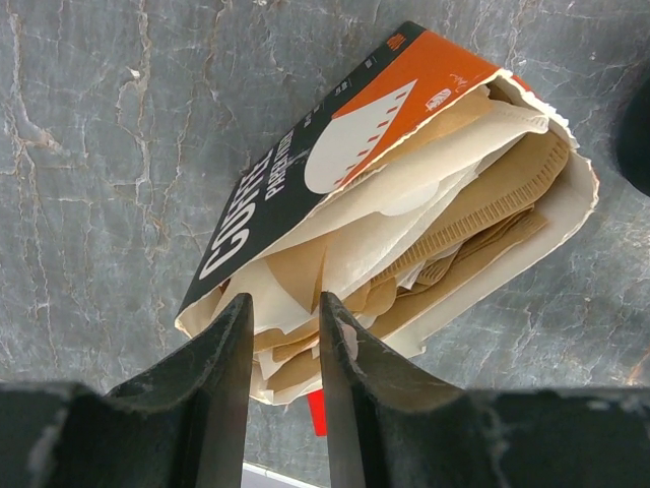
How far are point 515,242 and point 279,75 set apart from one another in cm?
15.4

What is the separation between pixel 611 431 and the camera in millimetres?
33

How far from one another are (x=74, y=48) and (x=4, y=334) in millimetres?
247

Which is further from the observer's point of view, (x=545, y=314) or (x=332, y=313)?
(x=545, y=314)

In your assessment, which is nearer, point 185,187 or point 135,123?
point 135,123

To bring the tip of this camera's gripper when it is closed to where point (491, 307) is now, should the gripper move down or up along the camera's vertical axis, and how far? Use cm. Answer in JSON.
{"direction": "down", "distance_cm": 2.5}

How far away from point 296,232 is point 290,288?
0.068ft

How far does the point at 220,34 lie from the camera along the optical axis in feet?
0.739

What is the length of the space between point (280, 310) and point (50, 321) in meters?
0.274

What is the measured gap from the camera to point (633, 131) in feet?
0.790

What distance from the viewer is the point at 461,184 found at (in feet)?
0.453

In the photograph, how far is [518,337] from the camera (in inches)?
12.85

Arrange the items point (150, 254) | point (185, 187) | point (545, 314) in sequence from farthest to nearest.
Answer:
point (545, 314)
point (150, 254)
point (185, 187)

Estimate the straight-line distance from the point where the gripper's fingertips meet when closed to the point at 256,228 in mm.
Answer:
29

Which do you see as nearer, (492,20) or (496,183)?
(496,183)

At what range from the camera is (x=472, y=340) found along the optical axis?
0.329 metres

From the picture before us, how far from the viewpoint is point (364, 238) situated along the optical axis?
136 mm

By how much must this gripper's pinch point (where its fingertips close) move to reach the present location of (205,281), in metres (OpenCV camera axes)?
(-0.030, -0.006, 0.008)

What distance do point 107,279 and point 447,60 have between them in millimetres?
271

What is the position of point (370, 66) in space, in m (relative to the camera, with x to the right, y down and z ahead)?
(0.021, -0.084, 0.209)

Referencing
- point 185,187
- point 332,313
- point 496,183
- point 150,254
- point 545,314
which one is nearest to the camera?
point 332,313

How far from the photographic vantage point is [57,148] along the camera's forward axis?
0.257 meters

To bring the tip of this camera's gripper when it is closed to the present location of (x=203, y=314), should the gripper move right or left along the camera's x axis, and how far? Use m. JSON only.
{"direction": "left", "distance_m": 0.029}

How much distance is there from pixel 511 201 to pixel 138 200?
0.222 metres

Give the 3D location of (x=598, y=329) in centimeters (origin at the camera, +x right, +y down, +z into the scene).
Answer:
(19.1, 6.0, 32.2)

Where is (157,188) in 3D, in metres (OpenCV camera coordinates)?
(-0.106, -0.035, 0.270)

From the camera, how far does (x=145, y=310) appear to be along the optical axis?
1.054ft
